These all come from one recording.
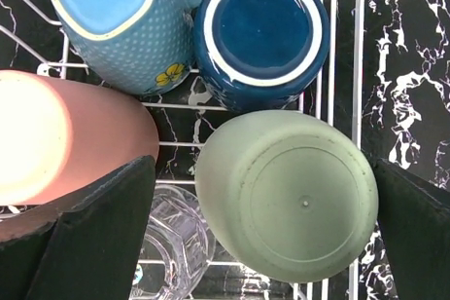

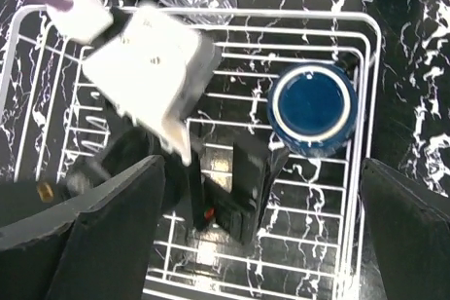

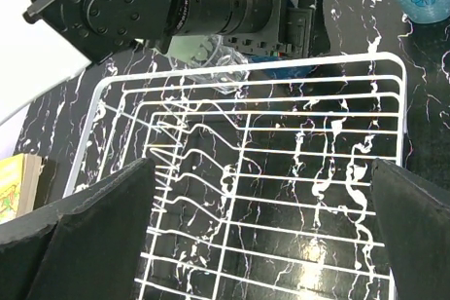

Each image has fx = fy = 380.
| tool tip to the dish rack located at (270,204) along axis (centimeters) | 13.8 |
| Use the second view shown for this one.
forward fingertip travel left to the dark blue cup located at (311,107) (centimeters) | 15.1 |
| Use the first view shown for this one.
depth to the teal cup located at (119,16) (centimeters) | 19.9 |
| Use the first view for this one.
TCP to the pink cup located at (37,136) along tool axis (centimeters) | 2.1 |
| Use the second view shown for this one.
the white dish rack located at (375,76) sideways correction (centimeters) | right by 11.8 |
